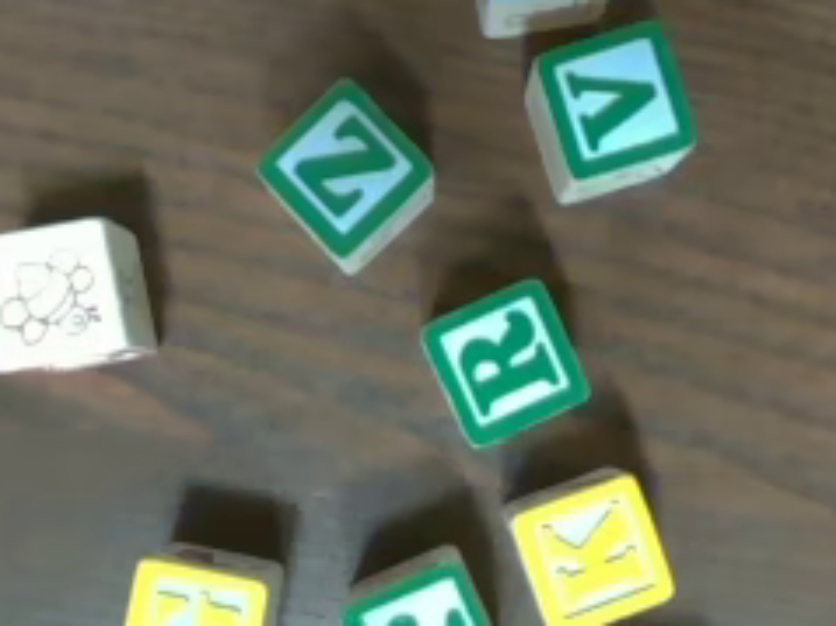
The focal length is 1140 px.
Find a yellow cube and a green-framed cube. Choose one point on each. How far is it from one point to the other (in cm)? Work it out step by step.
Yellow cube: at (582, 526), depth ≈ 25.6 cm
Green-framed cube: at (348, 176), depth ≈ 25.2 cm
Gap in the image plane ≈ 9.4 cm
Depth gap = 25.6 - 25.2 = 0.4 cm
Distance = √(gap in the image plane² + depth gap²) = √(9.4² + 0.4²) = 9.4 cm
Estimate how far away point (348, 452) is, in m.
0.285
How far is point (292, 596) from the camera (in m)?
0.287
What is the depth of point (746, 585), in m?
0.287
